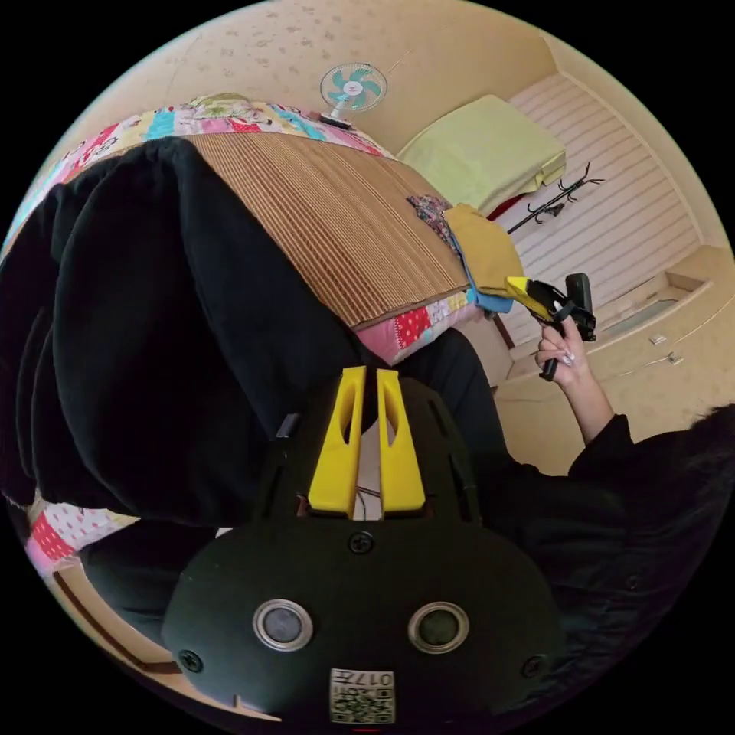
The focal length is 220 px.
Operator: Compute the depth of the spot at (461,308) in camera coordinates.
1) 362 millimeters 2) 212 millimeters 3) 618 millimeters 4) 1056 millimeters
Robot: 3) 618 millimeters
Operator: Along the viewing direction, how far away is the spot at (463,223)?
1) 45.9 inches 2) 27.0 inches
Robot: 2) 27.0 inches
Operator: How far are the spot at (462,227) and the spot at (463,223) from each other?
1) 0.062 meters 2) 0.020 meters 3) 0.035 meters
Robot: 2) 0.020 meters
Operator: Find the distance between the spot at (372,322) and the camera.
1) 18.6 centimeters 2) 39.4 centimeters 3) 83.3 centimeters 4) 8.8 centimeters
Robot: 2) 39.4 centimeters
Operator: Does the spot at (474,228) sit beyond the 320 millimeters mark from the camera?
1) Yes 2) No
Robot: 1) Yes
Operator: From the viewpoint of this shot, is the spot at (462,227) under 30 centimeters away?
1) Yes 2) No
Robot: 2) No
